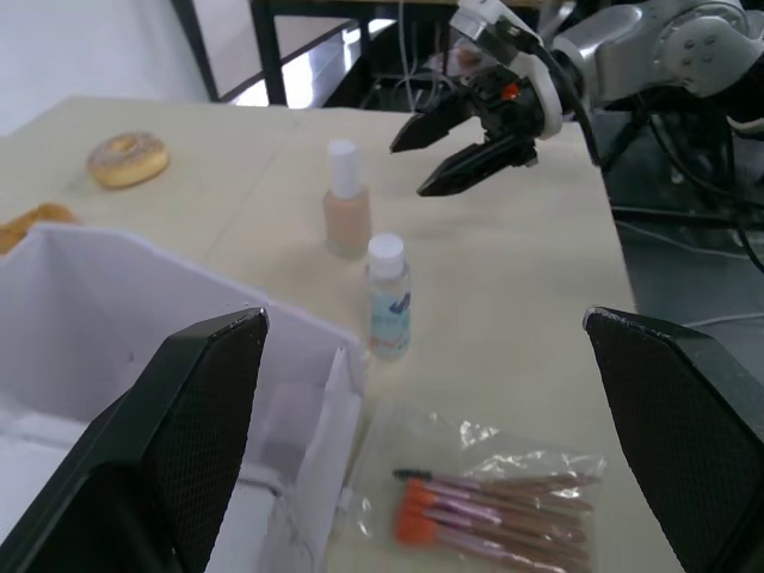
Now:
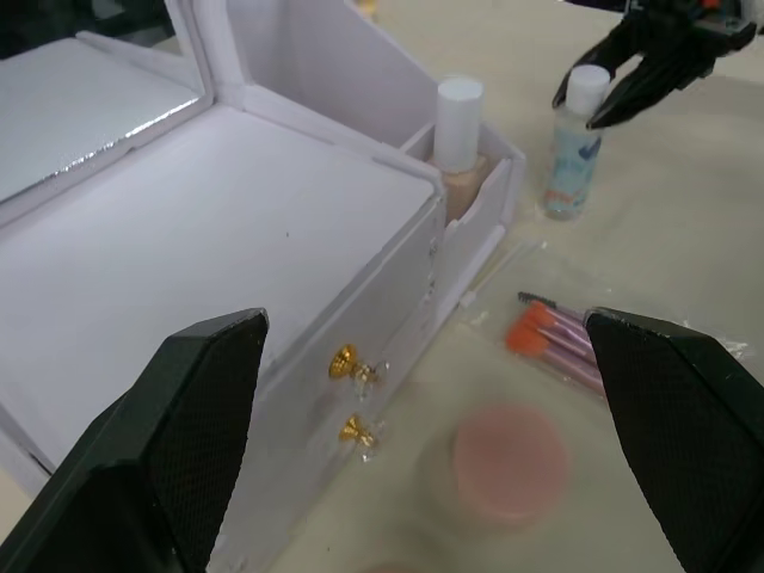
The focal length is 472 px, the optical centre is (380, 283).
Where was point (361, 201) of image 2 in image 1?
hidden
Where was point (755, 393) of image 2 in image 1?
on the gripper
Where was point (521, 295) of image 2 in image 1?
[396, 473]
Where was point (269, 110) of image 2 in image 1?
[60, 433]
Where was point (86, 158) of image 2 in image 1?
out of view
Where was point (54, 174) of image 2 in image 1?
out of view
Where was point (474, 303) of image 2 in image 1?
[353, 501]
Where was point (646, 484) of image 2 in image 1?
on the gripper
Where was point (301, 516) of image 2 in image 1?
out of view
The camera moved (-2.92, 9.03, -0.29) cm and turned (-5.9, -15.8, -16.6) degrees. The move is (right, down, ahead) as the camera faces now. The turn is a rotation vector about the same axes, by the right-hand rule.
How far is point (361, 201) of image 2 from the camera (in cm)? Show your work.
In image 1: hidden, so can't triangulate
Estimated depth ≈ 18.6 cm
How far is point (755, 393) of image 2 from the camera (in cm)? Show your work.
In image 1: it moves with the camera, so can't triangulate
Estimated depth ≈ 6.2 cm
